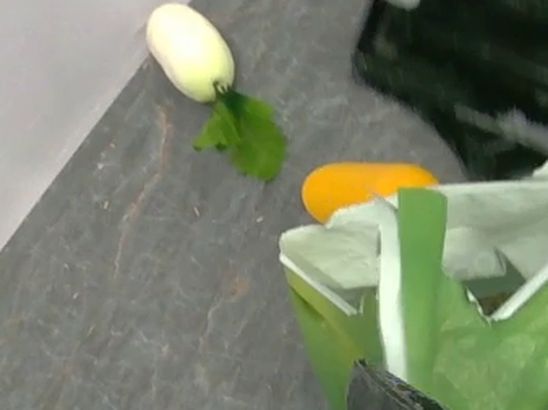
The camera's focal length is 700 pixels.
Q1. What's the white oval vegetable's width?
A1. I'd estimate 0.058 m.

